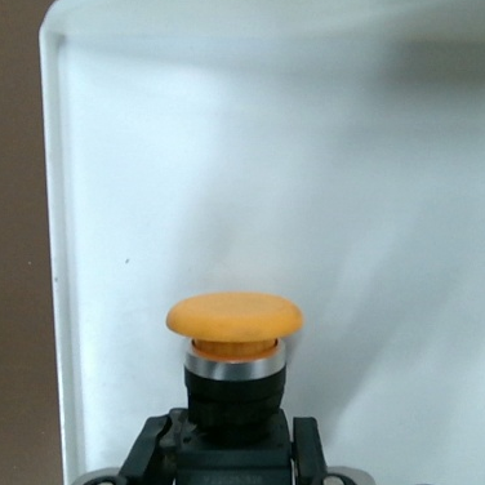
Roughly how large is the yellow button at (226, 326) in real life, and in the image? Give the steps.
Actual span ≈ 3.6 cm
Edge pixels: (168, 326), (298, 326)
Span in the image = 298 - 168 = 130 px
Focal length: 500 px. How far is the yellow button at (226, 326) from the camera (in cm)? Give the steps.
Depth = focal length · actual span / span in the image = 500 · 3.6 / 130 = 13.8 cm
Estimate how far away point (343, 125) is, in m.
0.153
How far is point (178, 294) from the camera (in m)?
0.162
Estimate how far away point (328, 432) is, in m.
0.170
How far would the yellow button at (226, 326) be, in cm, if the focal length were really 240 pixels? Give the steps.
Depth = focal length · actual span / span in the image = 240 · 3.6 / 130 = 6.6 cm
